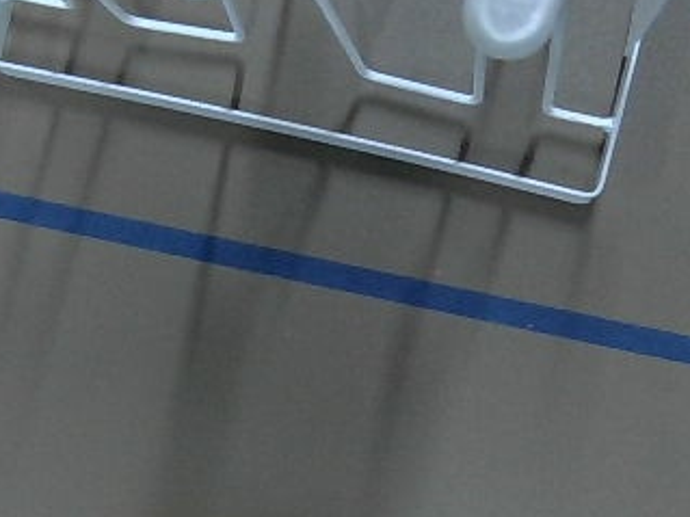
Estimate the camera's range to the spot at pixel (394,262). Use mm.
361 millimetres
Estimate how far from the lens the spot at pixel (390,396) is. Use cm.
35.7 centimetres
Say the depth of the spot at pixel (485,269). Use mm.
359 millimetres
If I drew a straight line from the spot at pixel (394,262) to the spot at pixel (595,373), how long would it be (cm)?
8.2 centimetres
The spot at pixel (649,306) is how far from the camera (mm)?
353 millimetres
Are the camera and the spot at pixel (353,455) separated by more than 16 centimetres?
yes
